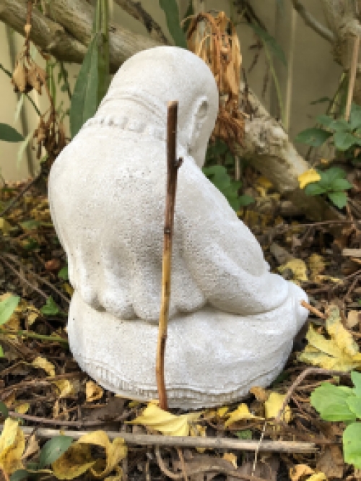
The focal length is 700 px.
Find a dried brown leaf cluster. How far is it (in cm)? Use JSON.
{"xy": [222, 66], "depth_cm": 70.8}
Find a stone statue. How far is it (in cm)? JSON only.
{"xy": [130, 240], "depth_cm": 54.3}
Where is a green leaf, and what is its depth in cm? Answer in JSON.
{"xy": [85, 89], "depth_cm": 70.7}
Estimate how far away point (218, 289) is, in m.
0.570
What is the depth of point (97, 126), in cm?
56.2
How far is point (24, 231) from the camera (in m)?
0.897
